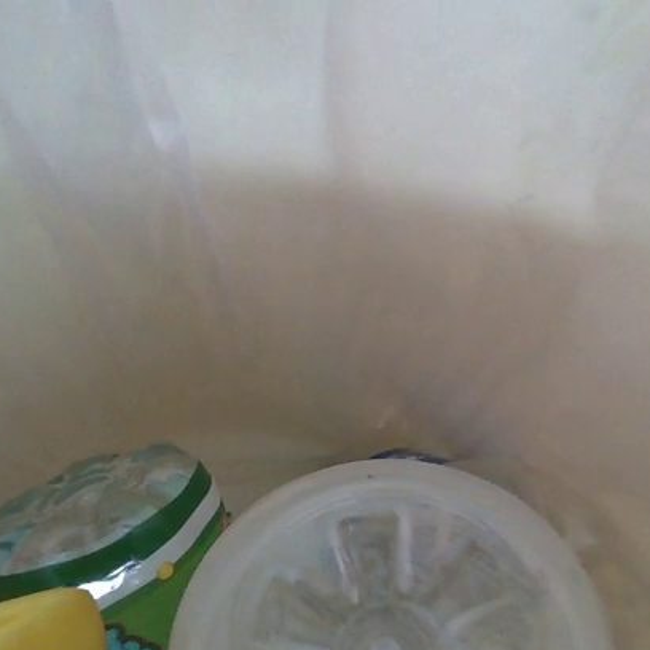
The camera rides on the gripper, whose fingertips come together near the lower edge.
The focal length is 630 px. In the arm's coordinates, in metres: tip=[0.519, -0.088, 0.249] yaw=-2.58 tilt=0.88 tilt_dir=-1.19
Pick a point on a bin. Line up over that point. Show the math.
Bin: at (598, 246)
Going straight down, the gripper lands at: (407, 623)
Offset right in the picture ≈ 0.036 m
Offset up in the picture ≈ 0.068 m
Picture right, in the arm's axes = (cos(yaw), sin(yaw)) = (cos(-2.58), sin(-2.58)) = (-0.846, -0.533)
Picture up, in the arm's axes = (-sin(yaw), cos(yaw)) = (0.533, -0.846)
Move = offset right * picture right + offset up * picture up = 0.036 * (-0.846, -0.533) + 0.068 * (0.533, -0.846) = (0.006, -0.077) m
Target = tip + move = (0.519, -0.088) + (0.006, -0.077) = (0.525, -0.165) m
Length of the move = sqrt(0.006^2 + (-0.077)^2) = 0.077 m
Lined up already (within 0.02 m)? 0.077 >= 0.02, so no
